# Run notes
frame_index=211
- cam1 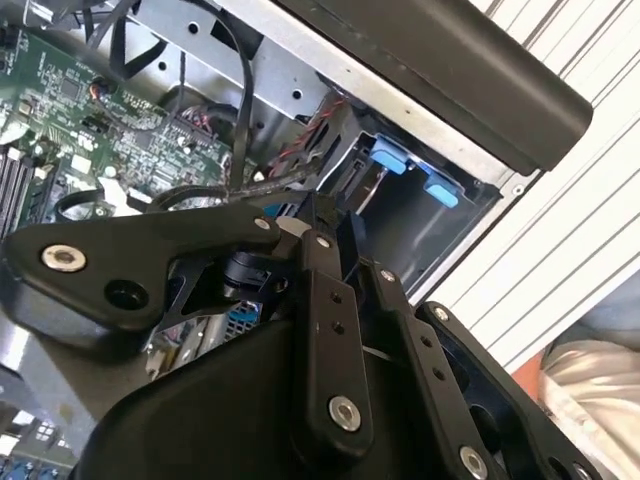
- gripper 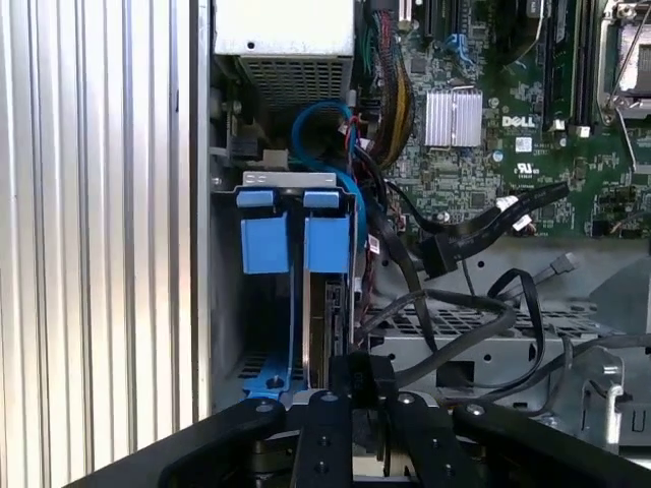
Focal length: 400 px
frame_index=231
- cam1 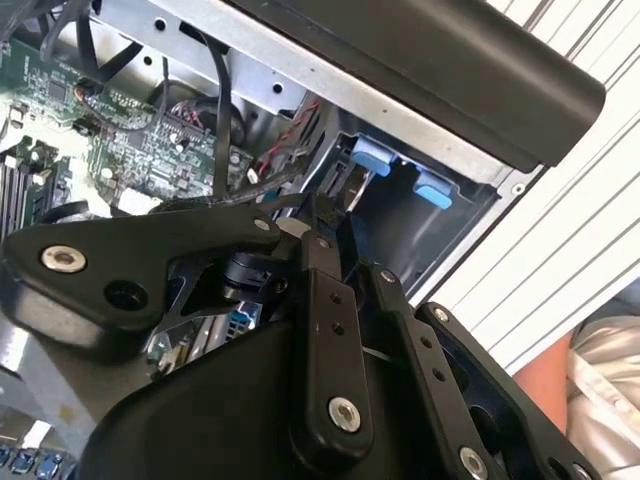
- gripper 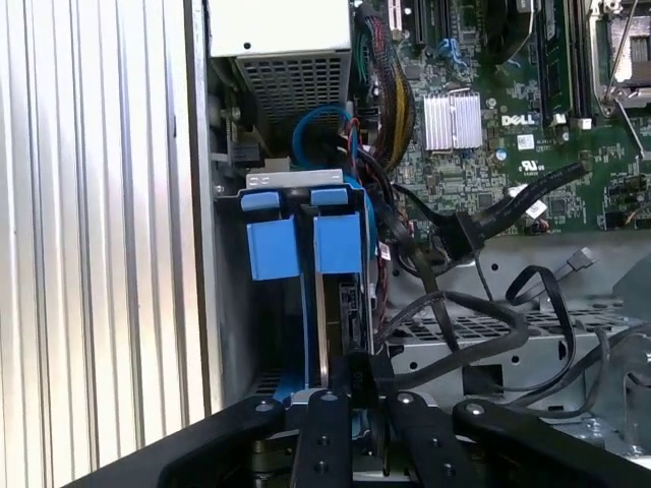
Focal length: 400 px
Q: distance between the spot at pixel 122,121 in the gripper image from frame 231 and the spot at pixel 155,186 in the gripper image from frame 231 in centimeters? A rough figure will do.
Around 6 centimeters, point to point.
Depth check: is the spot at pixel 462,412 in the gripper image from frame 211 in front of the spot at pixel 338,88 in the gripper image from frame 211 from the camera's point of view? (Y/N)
Y.
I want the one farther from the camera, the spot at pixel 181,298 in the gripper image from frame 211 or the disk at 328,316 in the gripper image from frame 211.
The spot at pixel 181,298 in the gripper image from frame 211, it's more distant.
